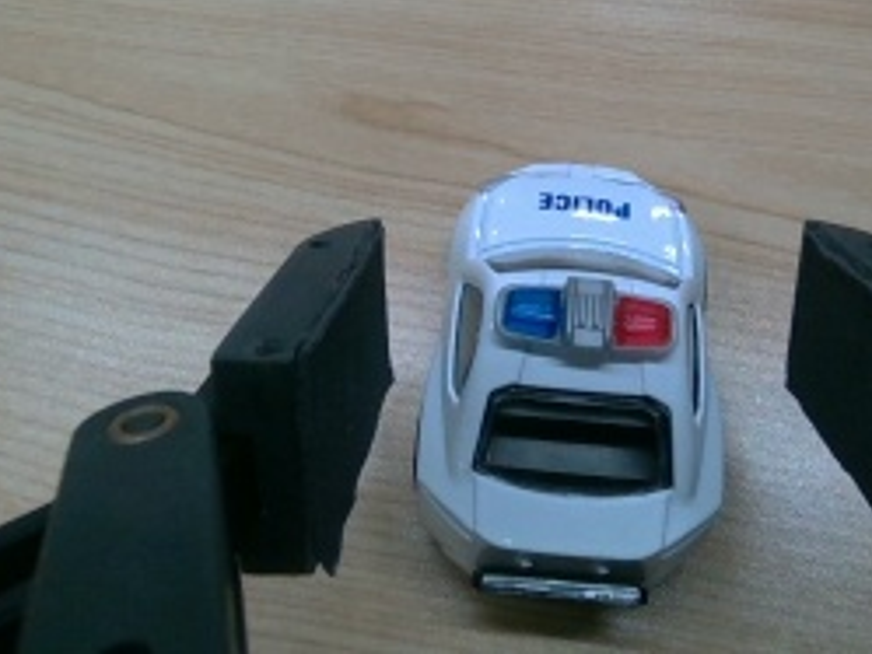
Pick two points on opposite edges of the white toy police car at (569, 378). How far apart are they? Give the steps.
Real size ≈ 6.5 cm
Edge pixels: (569, 166), (569, 599)
Size in the image = 599 − 166 = 433 px
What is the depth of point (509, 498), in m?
0.092
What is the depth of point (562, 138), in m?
0.150
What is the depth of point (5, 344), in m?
0.127
